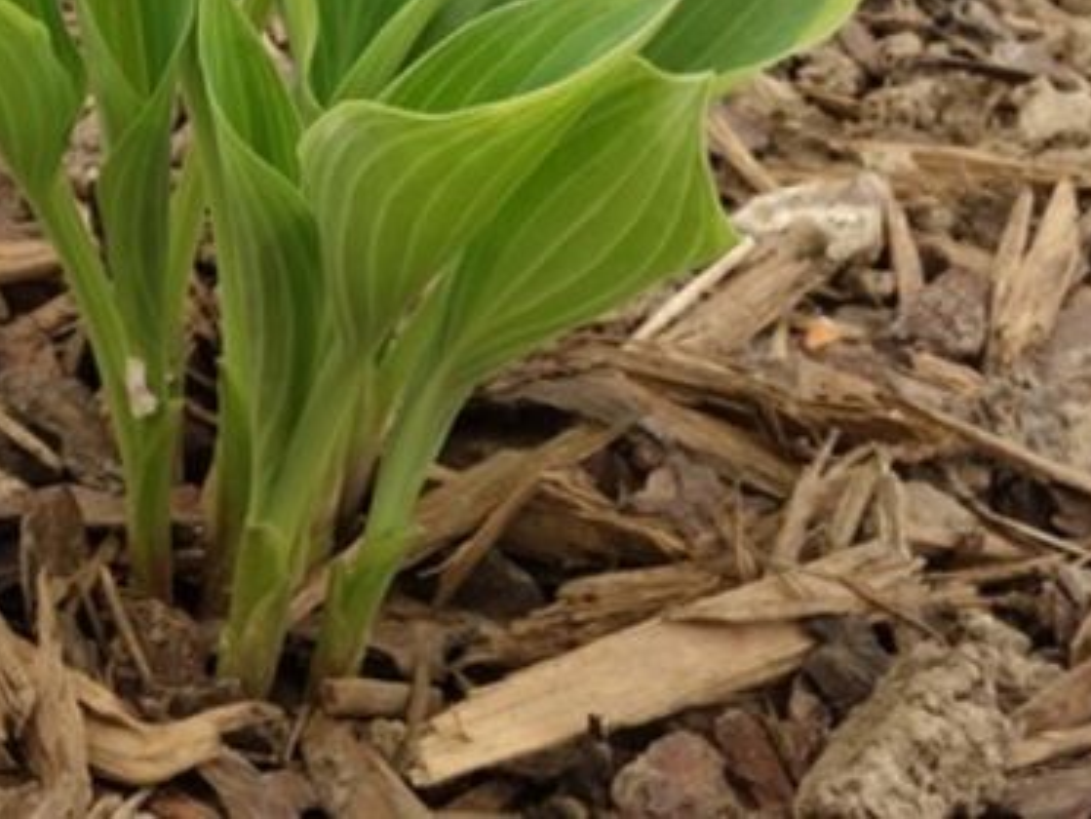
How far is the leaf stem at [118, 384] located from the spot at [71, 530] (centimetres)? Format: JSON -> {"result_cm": 3}
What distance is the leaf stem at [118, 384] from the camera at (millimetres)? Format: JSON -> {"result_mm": 511}
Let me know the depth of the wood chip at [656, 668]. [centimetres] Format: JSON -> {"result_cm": 53}
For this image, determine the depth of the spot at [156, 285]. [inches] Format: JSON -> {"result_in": 20}
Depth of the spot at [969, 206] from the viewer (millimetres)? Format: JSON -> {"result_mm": 644}
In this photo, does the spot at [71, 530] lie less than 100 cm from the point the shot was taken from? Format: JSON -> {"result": true}
